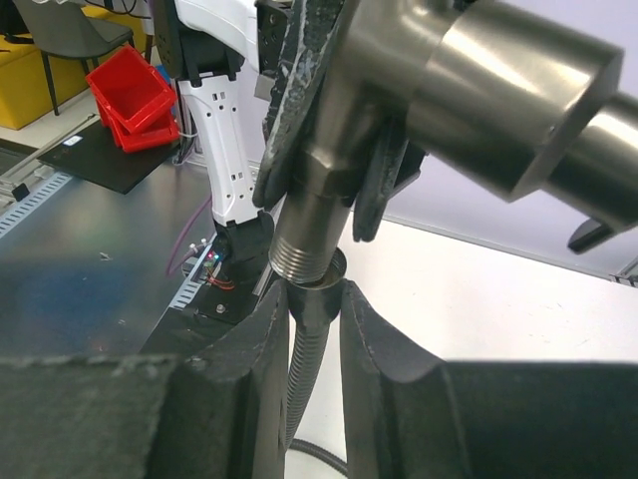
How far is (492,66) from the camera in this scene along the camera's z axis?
2.57 inches

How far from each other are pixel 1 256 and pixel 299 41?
764 millimetres

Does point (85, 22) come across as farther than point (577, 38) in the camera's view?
Yes

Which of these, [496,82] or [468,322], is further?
[468,322]

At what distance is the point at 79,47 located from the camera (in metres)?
1.903

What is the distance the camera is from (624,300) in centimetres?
74.5

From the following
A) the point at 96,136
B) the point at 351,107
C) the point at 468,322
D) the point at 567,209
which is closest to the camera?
the point at 351,107

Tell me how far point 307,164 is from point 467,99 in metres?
0.041

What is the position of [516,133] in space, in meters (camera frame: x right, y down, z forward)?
(0.033, -0.018, 0.064)

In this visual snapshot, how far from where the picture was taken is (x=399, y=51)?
0.075 metres

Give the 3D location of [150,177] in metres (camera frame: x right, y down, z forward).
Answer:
(-0.362, -0.143, 0.825)

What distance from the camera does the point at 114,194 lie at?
0.776 metres

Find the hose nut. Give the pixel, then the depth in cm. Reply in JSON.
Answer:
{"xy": [317, 297], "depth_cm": 12.8}

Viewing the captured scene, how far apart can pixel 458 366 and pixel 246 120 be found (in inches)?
34.01

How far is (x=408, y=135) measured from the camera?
0.085 metres

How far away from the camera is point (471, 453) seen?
3.0 centimetres

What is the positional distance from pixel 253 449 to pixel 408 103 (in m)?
0.070

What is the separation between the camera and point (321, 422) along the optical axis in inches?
20.75
